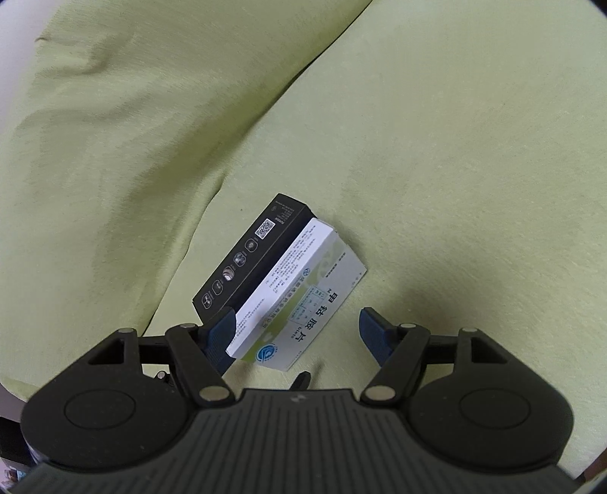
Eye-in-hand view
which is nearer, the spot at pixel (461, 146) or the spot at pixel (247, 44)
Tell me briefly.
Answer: Closer: the spot at pixel (461, 146)
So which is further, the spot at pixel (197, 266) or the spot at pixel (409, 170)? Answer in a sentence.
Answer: That would be the spot at pixel (197, 266).
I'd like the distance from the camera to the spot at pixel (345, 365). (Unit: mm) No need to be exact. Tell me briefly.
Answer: About 214 mm from the camera.
